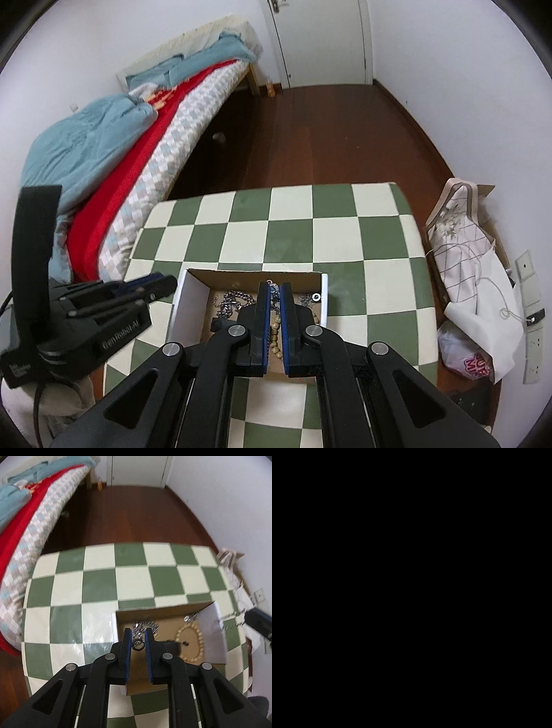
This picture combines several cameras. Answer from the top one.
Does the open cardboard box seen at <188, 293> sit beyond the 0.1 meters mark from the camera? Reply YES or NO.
YES

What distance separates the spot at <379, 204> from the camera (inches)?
Approx. 13 inches

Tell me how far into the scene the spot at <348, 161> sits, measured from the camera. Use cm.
Approx. 104 centimeters

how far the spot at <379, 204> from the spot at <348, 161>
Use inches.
Approx. 32 inches

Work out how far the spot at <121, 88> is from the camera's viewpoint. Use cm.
Approx. 152 centimeters

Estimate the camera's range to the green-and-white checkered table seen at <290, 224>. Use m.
Approx. 0.35 meters

